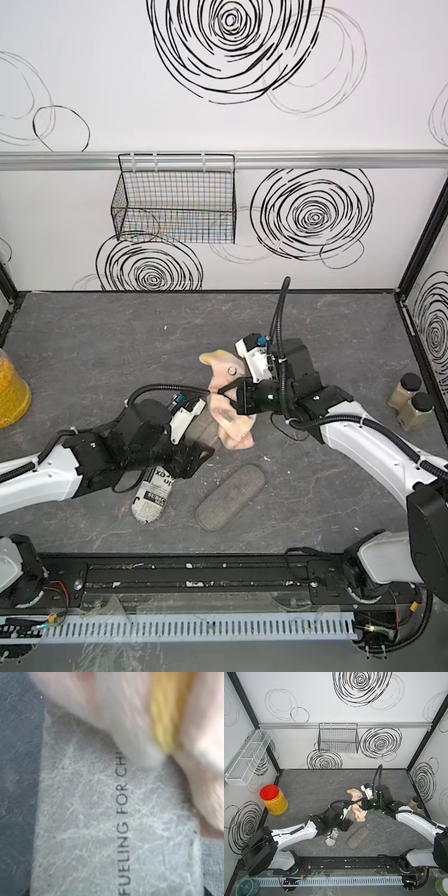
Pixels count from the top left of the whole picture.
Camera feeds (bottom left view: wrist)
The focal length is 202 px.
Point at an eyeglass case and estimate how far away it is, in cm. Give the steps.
Location: (113, 836)
Opposite edges: (35, 828), (198, 828)
Size in the image = 198 − 35 = 163 px
Real size ≈ 6.2 cm
Distance = focal length × real size ÷ size in the image = 202 × 6.2 ÷ 163 = 7.7 cm
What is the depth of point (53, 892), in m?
0.07
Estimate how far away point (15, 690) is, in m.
0.24
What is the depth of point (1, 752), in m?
0.21
